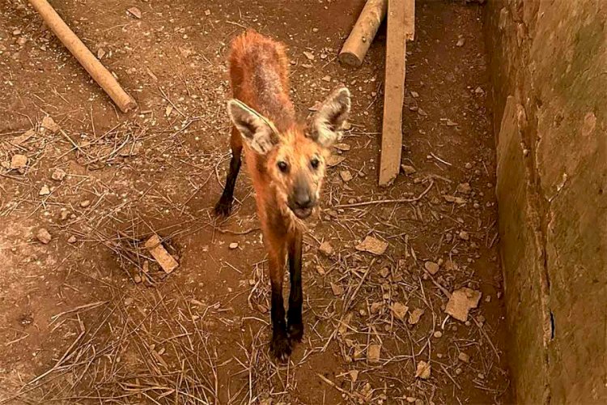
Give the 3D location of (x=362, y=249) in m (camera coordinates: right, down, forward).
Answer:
(0.44, 0.34, 4.53)

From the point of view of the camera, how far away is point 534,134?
3732mm

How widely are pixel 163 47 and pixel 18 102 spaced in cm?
138

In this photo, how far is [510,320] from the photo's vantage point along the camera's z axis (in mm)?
3984

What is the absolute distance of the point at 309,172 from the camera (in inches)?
125

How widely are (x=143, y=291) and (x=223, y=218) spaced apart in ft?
2.67

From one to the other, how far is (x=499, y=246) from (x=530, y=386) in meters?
1.27

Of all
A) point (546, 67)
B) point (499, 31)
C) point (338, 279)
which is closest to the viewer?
point (546, 67)

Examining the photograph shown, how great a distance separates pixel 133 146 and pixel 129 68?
0.92 m

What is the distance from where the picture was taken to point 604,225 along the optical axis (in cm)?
255

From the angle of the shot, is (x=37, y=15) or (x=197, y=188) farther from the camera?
(x=37, y=15)

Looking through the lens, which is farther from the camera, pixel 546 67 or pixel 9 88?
pixel 9 88

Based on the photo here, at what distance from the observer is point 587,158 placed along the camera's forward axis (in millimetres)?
2820

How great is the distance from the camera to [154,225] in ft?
15.4

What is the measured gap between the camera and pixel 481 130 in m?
5.18

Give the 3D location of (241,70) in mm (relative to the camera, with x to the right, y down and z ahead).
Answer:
(-426, -910, 4203)

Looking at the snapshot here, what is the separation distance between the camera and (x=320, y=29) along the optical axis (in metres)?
5.91

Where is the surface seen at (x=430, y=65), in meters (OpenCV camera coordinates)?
(1.18, -1.26, 5.63)

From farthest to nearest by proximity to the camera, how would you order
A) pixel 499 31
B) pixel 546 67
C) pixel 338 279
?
pixel 499 31
pixel 338 279
pixel 546 67

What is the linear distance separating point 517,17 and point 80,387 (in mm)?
4013

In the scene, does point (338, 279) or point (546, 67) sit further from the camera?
point (338, 279)

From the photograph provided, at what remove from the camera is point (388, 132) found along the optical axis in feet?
16.2

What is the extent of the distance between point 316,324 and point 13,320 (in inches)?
82.2
